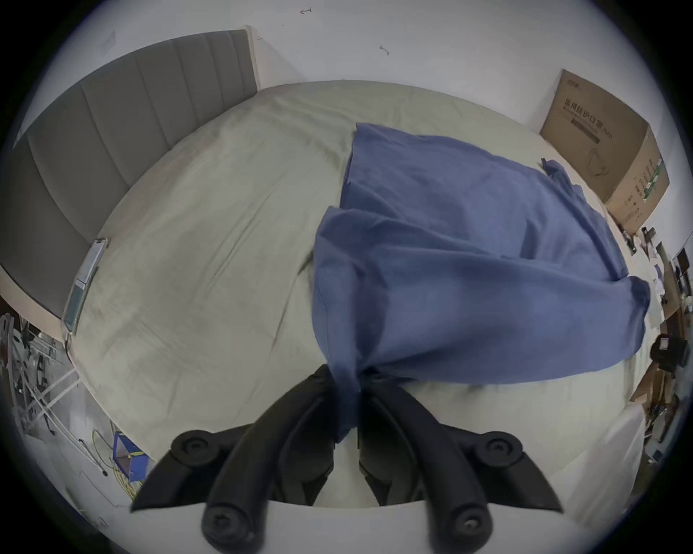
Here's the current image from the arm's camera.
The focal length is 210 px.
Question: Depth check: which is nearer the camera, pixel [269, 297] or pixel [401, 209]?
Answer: Pixel [269, 297].

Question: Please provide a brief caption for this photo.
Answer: Gripper holding blue fabric over a bed

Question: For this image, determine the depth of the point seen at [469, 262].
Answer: Around 14.3 cm.

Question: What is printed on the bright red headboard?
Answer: The headboard is grey, with no visible print.

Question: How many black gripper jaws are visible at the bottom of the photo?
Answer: There are two gripper jaws visible.

